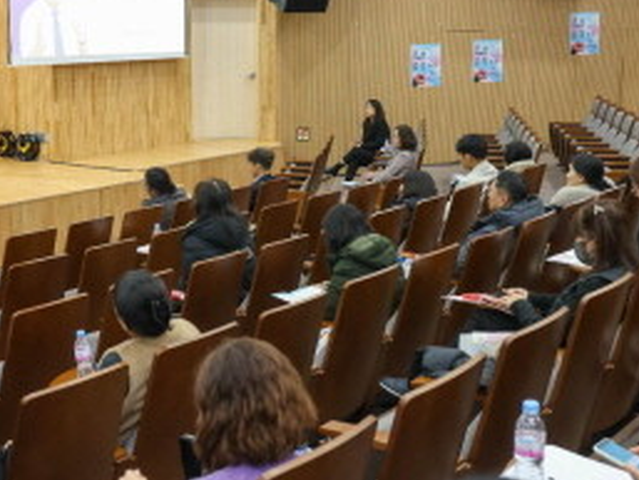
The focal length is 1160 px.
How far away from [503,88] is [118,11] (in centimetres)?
566

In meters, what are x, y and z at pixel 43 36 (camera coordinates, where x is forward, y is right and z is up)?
(11.18, -2.69, 1.99)

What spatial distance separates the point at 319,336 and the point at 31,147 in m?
7.71

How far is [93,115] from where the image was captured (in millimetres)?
12152

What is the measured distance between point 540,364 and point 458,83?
39.5 ft

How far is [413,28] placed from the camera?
14826 millimetres

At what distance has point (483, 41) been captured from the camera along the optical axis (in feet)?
49.7

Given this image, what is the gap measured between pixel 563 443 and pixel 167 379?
1.31 m

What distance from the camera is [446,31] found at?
1497cm

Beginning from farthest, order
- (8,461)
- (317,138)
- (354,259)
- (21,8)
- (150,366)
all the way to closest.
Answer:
(317,138) > (21,8) > (354,259) > (150,366) > (8,461)

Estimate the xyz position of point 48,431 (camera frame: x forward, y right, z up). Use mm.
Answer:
(2897, -684, -483)

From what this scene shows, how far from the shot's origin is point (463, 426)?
3.00 metres

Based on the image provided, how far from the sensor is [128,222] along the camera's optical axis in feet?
23.5

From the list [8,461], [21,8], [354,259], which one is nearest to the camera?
[8,461]

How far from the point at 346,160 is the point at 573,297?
781 centimetres

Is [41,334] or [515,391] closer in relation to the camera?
[515,391]

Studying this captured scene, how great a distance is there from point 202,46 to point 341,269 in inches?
353

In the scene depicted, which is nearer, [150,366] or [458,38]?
[150,366]

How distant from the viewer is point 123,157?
1204cm

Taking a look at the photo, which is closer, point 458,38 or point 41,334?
point 41,334

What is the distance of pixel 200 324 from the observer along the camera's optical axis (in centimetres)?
492

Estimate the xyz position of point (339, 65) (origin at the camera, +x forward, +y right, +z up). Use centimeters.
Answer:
(1456, 24, 217)

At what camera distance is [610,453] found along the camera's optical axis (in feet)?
9.07
